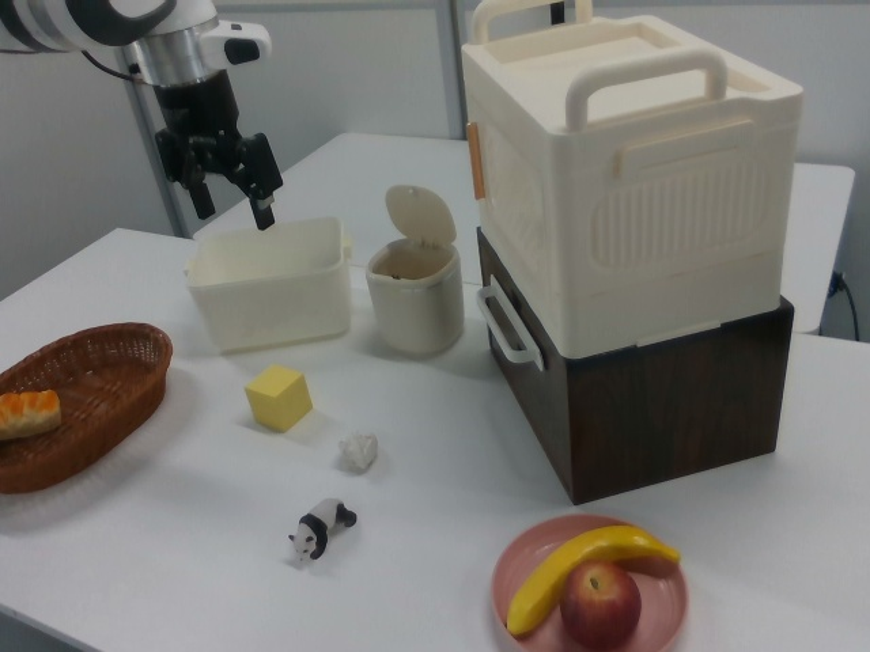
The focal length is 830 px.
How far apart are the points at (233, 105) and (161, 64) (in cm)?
8.4
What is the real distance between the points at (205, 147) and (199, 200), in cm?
8.4
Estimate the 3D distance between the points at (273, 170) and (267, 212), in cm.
4.9
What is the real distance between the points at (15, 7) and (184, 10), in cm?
14.2
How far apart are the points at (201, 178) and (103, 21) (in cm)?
25.9
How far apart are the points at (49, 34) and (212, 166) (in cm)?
21.2
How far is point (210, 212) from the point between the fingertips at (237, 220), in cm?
4.4
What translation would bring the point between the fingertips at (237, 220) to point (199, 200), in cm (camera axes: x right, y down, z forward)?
-4.4, -2.4, 0.5
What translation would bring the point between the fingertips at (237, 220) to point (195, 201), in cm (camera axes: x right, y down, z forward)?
-4.8, -2.2, 0.3
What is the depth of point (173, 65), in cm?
78.0
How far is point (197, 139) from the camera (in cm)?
85.9
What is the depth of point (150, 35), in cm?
76.4
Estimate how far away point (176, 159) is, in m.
0.908
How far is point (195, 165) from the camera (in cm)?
87.7
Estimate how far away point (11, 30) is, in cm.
70.9
